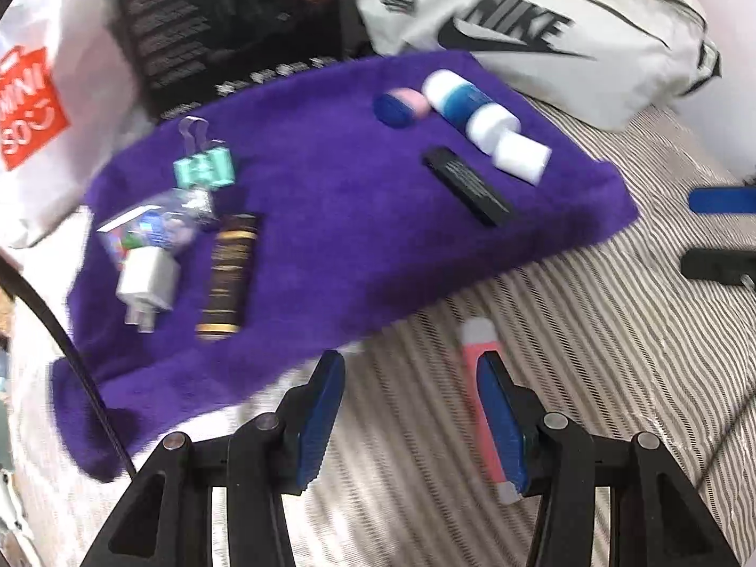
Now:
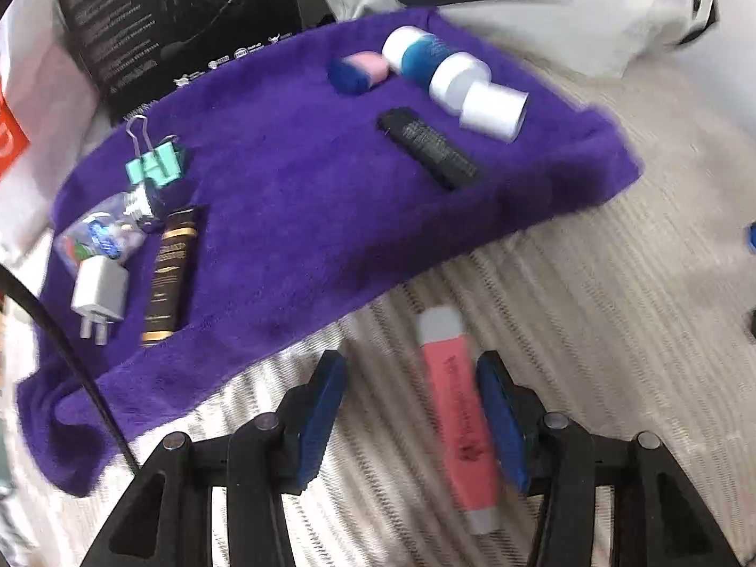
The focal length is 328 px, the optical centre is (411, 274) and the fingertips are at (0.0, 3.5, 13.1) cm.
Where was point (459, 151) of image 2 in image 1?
[493, 193]
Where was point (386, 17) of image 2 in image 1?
[426, 56]
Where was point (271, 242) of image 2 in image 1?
[326, 254]
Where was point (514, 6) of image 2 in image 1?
[540, 57]
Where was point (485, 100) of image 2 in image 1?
[515, 148]
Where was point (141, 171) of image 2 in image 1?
[190, 171]
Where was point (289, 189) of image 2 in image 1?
[342, 207]
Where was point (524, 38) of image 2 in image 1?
[547, 87]
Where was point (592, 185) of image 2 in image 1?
[599, 225]
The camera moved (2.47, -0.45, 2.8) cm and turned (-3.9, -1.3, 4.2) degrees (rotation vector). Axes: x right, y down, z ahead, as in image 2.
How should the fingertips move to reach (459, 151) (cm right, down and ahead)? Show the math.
Same point in image 1: (493, 193)
Lens distortion: small
With the camera's turn undone = (493, 193) rotated by (3.9, 1.3, -4.2) degrees = (496, 162)
Disparity in x = 496 − 459 = 37 px
Pixels from centre = 496 − 411 = 85 px
Depth = (focal length × move right − pixels from centre × move ahead) / disparity = (328 × 2.47 − 85 × 2.8) / 37 = (810.16 − 238) / 37 = 572.16 / 37 = 15.5 cm
Right of the camera ≈ 2.4 cm
Down from the camera ≈ -6.2 cm
From the fingertips = (right, down, depth) − fingertips = (2.4, -6.2, 15.5) − (0.0, 3.5, 13.1) = (2.4, -9.7, 2.4) cm
Is that point where the fingertips would close? no
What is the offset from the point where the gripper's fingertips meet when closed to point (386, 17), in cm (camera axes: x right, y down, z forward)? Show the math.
Same point in image 1: (426, 56)
Lens distortion: too large to triangulate
Depth by eye ≈ 20.6 cm
Right of the camera ≈ -2.0 cm
Down from the camera ≈ -20.9 cm
From the fingertips = (right, down, depth) − fingertips = (-2.0, -20.9, 20.6) − (0.0, 3.5, 13.1) = (-2.0, -24.4, 7.5) cm
Is that point where the fingertips would close? no
